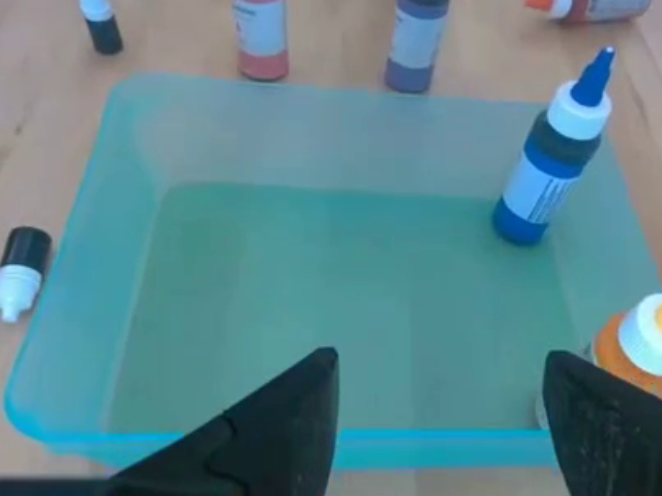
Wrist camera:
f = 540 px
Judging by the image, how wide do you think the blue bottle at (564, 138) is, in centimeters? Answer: That'd be about 3.2 centimeters.
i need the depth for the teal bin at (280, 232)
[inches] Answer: It's about 12.1 inches away.
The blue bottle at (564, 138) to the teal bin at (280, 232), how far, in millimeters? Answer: That's roughly 160 millimeters.
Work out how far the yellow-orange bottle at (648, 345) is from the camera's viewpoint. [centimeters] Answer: 19.2 centimeters.
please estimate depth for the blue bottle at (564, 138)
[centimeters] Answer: It's about 26.2 centimeters away.
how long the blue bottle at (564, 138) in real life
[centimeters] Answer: 11.0 centimeters or so.
